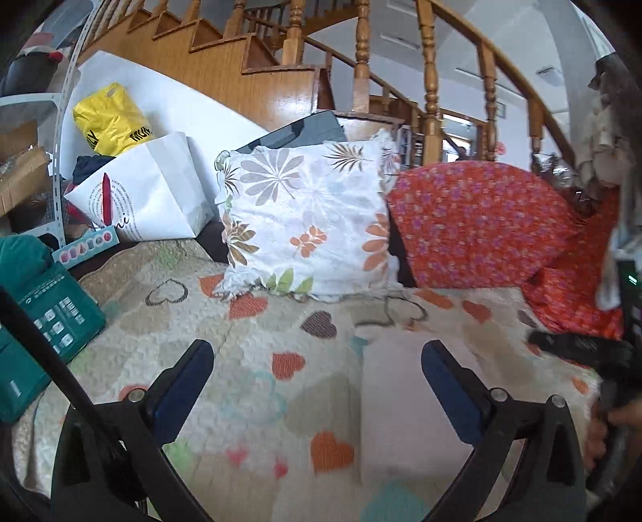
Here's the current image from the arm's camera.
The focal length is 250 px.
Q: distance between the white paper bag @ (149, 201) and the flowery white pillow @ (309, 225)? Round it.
46cm
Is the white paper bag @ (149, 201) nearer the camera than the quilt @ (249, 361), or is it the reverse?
the quilt
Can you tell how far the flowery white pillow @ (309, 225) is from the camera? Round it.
55cm
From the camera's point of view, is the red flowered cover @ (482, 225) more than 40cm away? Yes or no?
yes
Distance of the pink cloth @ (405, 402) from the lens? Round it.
25cm
